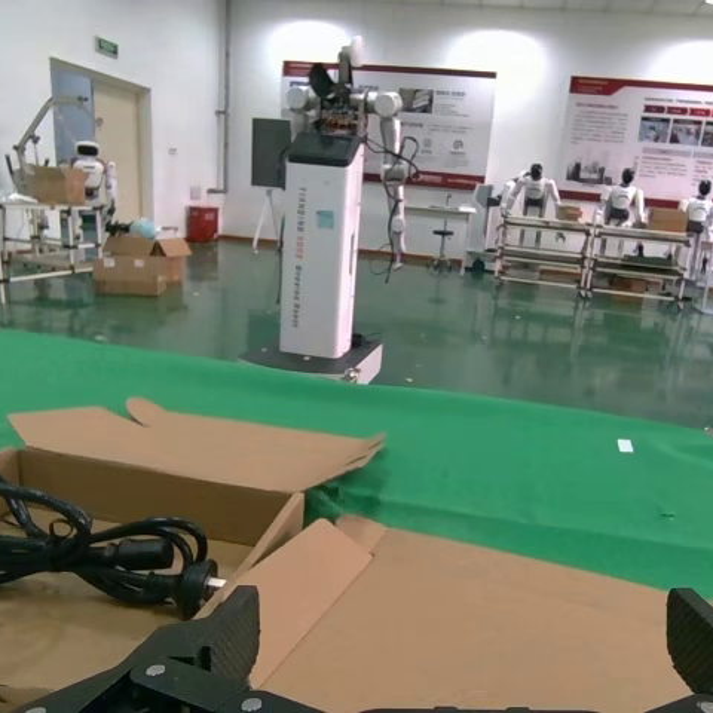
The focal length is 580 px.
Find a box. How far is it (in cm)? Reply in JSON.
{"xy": [51, 184], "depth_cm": 456.5}
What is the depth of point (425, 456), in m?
0.641
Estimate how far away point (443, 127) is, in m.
6.397
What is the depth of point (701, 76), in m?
5.934
